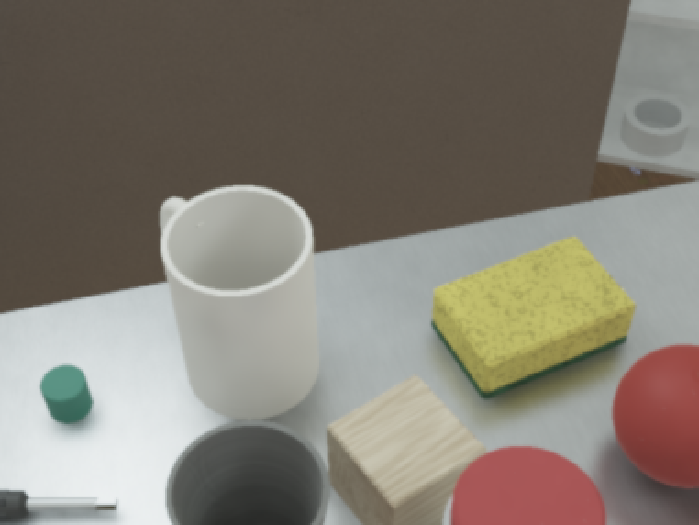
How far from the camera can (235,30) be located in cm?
85.1

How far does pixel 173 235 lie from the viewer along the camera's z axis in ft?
1.784

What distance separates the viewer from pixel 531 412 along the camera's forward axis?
0.586 metres

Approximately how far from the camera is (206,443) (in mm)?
488

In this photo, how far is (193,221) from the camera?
55.8 cm

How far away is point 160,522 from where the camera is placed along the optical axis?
542mm

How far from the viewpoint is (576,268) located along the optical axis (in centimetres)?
61.2

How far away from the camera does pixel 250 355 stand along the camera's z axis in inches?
21.35
